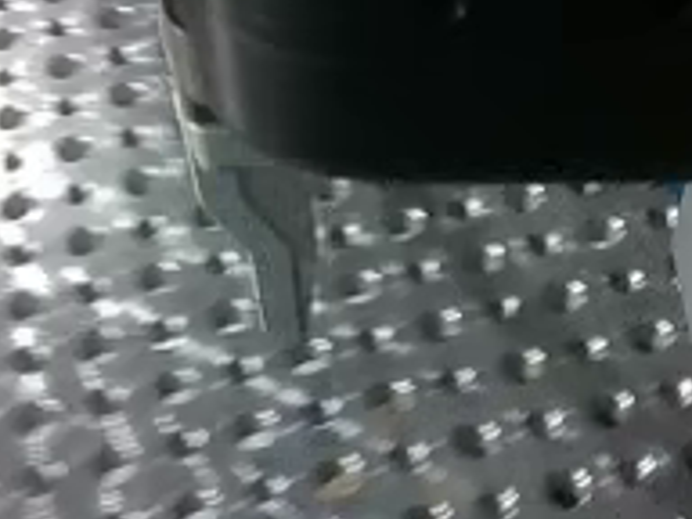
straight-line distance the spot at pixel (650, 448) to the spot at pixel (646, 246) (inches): 2
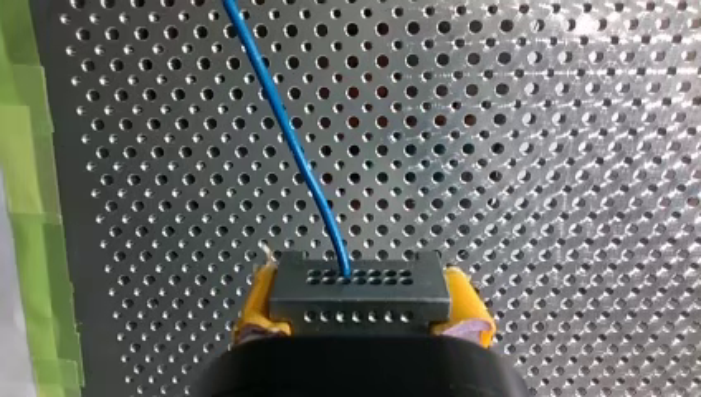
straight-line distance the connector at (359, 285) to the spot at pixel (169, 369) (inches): 14
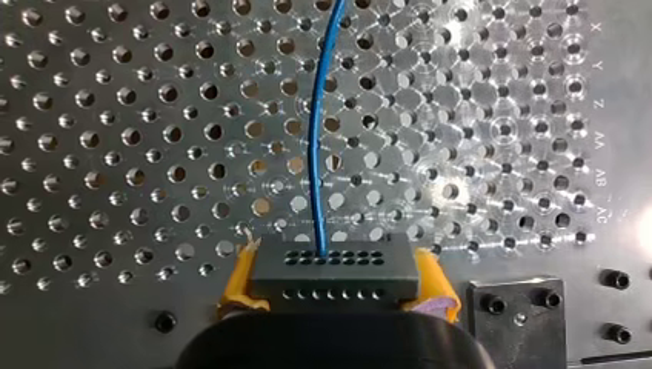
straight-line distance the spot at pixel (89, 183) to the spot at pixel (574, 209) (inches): 10
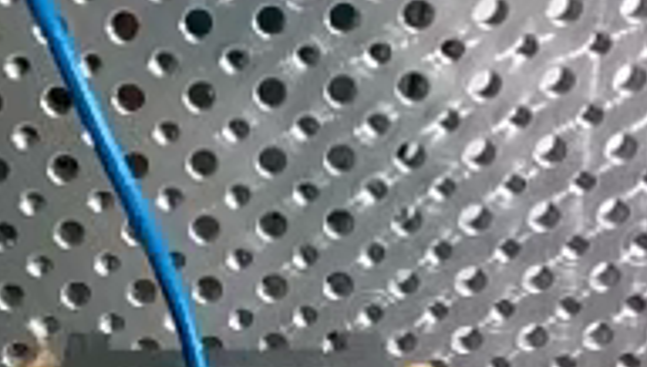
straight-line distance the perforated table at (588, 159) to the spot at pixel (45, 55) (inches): 6
